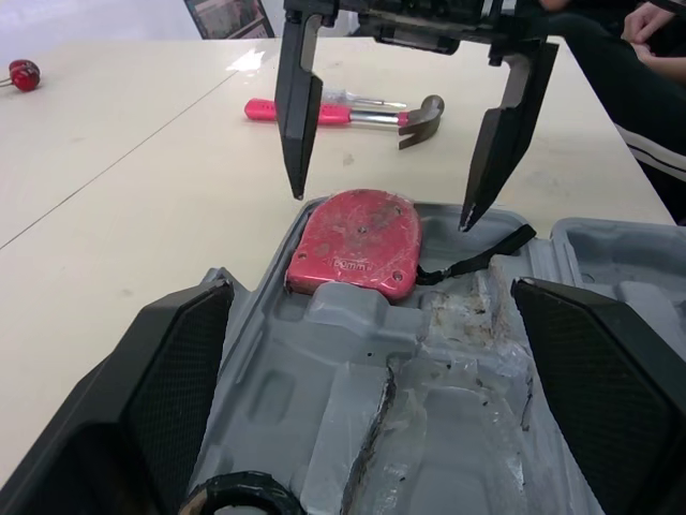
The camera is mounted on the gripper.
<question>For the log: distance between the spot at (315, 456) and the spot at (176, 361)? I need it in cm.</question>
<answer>7.6 centimeters</answer>
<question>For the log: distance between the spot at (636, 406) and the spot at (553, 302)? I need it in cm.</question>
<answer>2.7 centimeters</answer>
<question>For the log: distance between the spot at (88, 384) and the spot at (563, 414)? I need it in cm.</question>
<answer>8.3 centimeters</answer>
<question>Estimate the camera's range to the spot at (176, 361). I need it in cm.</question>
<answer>6.9 centimeters</answer>
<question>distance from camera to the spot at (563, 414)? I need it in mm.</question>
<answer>81 millimeters</answer>
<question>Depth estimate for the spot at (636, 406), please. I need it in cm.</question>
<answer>6.1 centimeters</answer>
